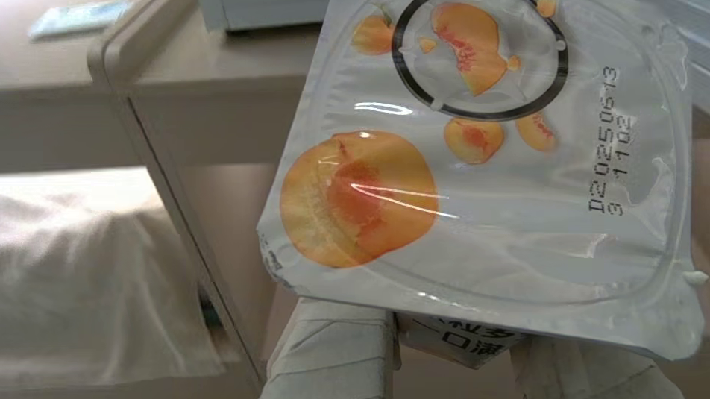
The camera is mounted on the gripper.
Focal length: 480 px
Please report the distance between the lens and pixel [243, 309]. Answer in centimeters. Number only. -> 73.9
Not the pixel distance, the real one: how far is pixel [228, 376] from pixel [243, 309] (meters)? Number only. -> 0.177
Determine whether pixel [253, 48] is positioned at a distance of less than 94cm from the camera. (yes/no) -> yes
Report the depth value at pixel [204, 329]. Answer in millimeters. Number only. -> 832
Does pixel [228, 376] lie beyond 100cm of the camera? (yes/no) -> no
